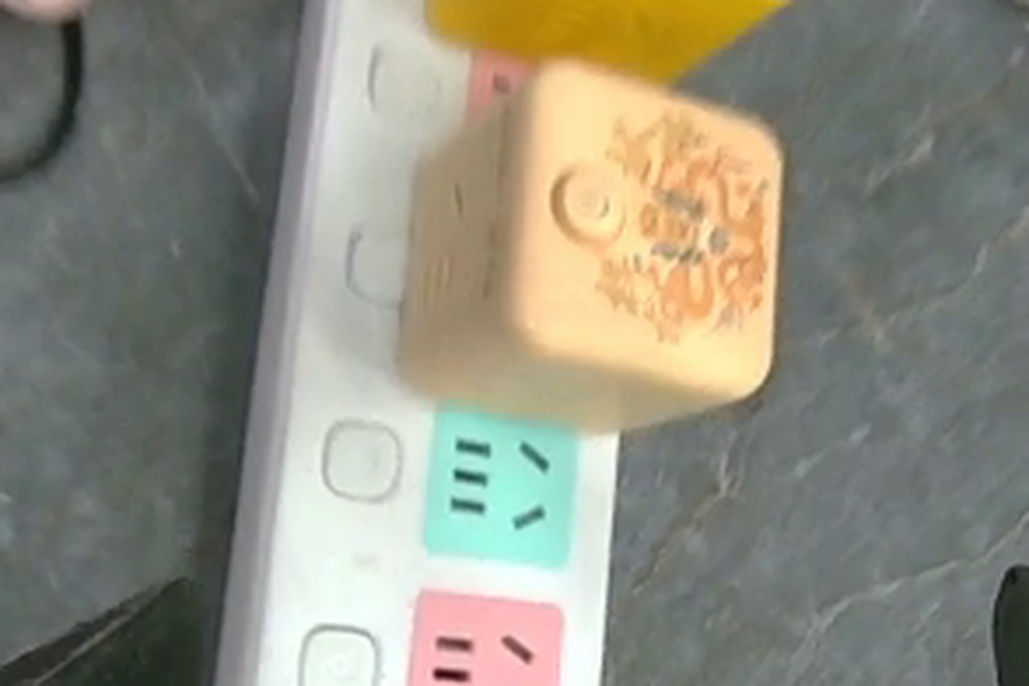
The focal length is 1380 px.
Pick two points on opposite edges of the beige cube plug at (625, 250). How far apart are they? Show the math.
Actual size ≈ 7.6 cm
Edge pixels: (411, 231), (777, 264)
Size in the image = sqrt((777 - 411)^2 + (264 - 231)^2) = 367 px
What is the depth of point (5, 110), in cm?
28.7
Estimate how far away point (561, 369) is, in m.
0.249
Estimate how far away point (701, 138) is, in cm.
26.0
